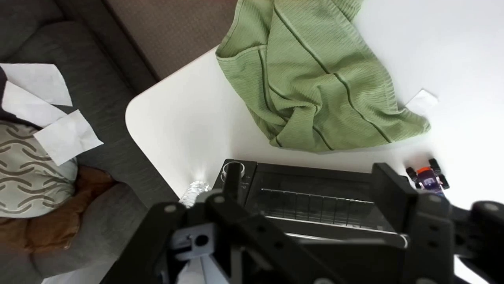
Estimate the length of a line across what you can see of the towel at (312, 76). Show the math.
Physical size: about 22.3 cm
Opposite edges: (250, 111), (367, 46)
Size in the image = sqrt((367 - 250)^2 + (111 - 46)^2) = 134 px
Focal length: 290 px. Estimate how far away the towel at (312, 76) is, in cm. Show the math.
Depth = focal length * physical size / size in the image = 290 * 22.3 / 134 = 48.3 cm
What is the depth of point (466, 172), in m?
0.532
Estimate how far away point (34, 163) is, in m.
1.131
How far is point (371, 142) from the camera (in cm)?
51.5
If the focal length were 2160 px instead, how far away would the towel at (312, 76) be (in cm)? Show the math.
Depth = focal length * physical size / size in the image = 2160 * 22.3 / 134 = 359.5 cm
